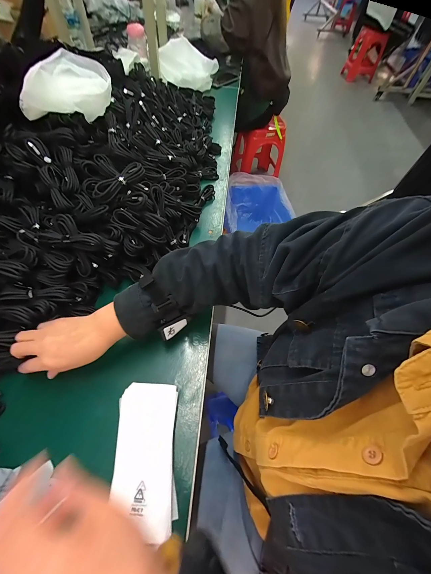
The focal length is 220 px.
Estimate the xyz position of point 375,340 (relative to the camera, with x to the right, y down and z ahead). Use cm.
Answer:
(10.6, 3.6, 14.9)

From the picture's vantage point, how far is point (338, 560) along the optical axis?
0.465 ft

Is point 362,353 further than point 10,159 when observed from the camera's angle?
No

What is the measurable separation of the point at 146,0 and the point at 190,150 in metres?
0.59

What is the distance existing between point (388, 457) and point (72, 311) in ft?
1.48

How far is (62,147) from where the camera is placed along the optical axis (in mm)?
460

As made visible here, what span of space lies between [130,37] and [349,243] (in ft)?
4.17

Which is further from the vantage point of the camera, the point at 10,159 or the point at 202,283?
the point at 10,159

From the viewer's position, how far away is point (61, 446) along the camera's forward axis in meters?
0.37

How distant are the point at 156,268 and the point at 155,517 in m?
0.32

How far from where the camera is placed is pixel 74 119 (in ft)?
1.59

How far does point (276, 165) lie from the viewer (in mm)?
1874

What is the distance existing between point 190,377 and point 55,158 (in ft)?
1.70

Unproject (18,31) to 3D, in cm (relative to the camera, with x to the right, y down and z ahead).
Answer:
(-78.2, -101.0, 90.4)

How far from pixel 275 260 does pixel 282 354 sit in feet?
0.35

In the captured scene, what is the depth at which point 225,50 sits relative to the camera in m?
1.07

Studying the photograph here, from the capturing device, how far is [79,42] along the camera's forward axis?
2.860ft

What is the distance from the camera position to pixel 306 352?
218 millimetres

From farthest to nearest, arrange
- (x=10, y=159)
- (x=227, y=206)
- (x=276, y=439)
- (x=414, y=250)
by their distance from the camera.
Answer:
(x=227, y=206) → (x=10, y=159) → (x=276, y=439) → (x=414, y=250)

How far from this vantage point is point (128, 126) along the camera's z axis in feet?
1.83

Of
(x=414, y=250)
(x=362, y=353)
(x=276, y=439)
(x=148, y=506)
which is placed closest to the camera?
(x=362, y=353)

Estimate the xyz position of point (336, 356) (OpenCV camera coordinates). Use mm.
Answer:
(107, 62, 199)
